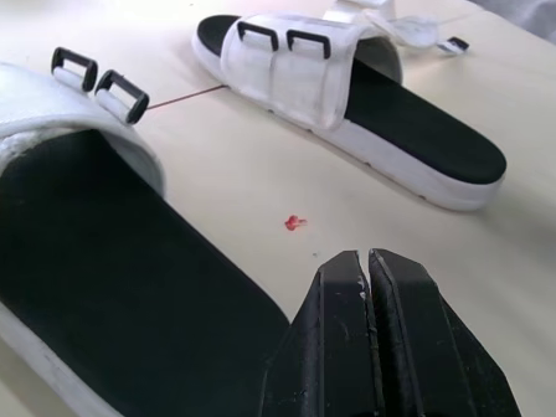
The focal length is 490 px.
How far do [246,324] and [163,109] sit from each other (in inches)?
7.34

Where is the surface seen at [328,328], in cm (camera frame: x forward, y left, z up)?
(6.7, -0.7, -1.7)

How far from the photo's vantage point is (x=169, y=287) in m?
0.192

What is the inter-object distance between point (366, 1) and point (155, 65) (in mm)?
161

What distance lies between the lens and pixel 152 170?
0.742 feet

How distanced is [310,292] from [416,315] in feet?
0.059

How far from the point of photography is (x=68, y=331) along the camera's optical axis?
169 millimetres

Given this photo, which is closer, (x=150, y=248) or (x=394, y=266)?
(x=394, y=266)

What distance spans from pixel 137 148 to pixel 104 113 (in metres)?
0.021

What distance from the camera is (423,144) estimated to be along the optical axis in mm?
311

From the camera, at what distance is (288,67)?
316 millimetres

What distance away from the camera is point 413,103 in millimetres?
352

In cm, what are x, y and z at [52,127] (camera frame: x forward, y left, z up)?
(17.7, 7.8, 2.8)

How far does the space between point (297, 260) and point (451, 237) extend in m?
0.103

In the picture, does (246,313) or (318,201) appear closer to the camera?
(246,313)

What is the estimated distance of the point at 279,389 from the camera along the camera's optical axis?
0.206ft

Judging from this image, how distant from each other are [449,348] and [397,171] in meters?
0.258

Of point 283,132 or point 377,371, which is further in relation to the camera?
point 283,132

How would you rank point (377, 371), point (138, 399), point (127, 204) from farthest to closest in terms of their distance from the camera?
point (127, 204), point (138, 399), point (377, 371)

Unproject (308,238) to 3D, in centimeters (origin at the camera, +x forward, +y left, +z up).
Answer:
(26.4, -1.7, -1.7)

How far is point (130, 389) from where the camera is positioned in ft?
0.523

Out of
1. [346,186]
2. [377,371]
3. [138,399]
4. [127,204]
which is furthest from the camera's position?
[346,186]

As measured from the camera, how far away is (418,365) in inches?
2.34
